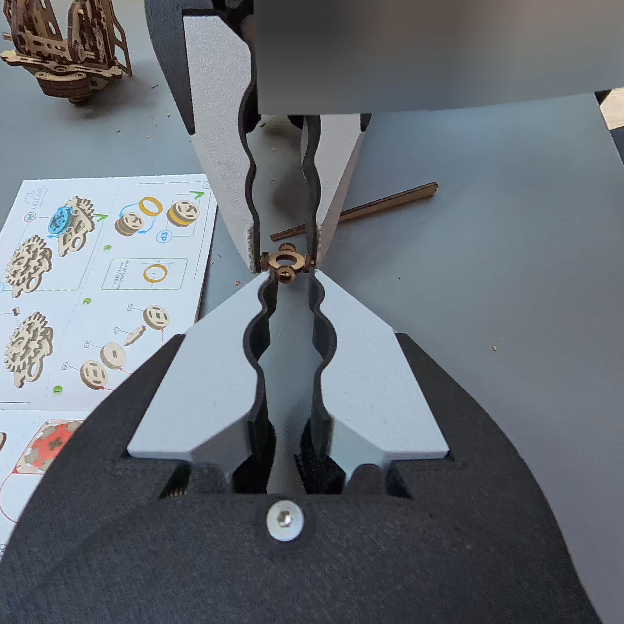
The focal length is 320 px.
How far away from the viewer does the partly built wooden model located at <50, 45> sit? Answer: I'd estimate 196 mm.
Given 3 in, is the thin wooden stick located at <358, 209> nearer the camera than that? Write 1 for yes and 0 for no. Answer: 0
